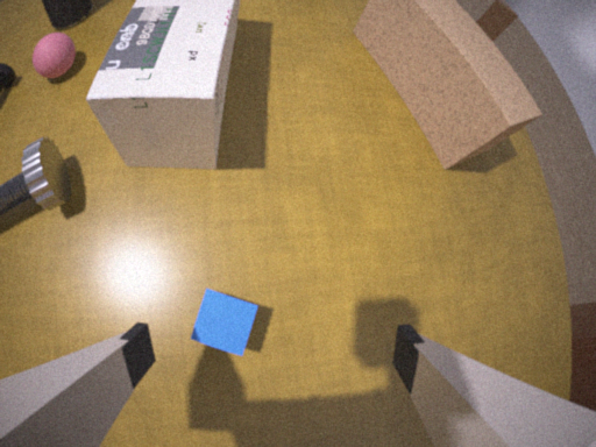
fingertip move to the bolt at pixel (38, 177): 14.2 cm left, then 7.4 cm up, then 2.9 cm forward
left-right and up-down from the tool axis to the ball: 19.1 cm left, then 18.2 cm up
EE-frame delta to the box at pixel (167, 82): 5.1 cm left, then 11.4 cm up, then 2.7 cm forward
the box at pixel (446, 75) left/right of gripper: Right
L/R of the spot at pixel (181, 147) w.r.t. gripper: Left
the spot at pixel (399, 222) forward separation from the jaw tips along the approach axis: 11.9 cm
